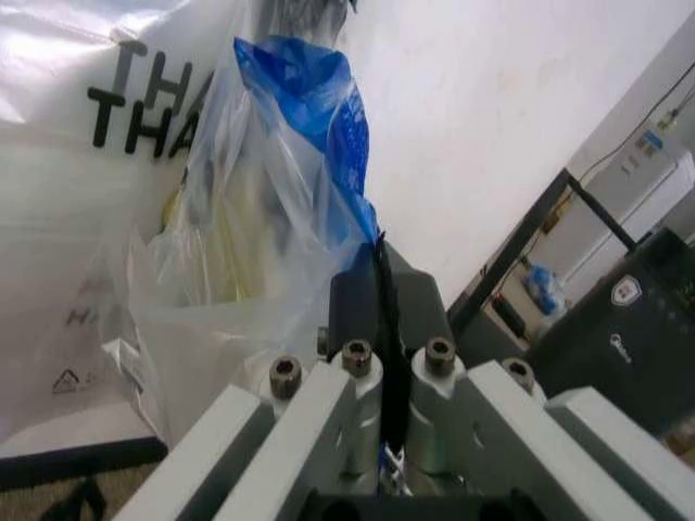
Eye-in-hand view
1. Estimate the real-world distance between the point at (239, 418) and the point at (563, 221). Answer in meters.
About 3.078 m apart.
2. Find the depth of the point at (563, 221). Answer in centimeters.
The point at (563, 221) sits about 265.8 cm away.
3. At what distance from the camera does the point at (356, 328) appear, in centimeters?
I'd estimate 9.8 cm.
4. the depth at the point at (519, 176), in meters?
Its depth is about 0.527 m.
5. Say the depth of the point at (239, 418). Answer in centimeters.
Approximately 7.0 cm.
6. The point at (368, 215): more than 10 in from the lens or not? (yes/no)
No
